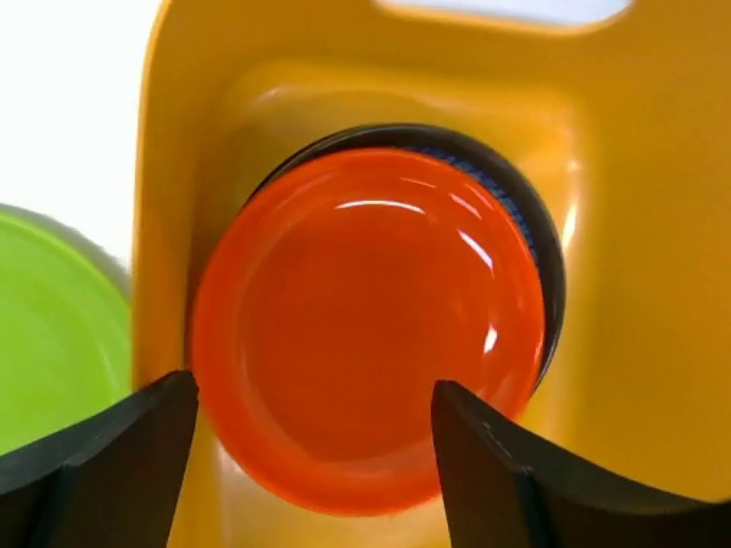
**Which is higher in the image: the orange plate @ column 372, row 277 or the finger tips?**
The orange plate @ column 372, row 277

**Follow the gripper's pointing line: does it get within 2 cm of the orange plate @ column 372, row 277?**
No

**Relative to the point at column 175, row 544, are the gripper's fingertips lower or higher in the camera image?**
Higher

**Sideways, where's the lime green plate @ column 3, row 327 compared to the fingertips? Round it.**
Left by 13 cm

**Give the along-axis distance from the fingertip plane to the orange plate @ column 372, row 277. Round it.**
7 cm

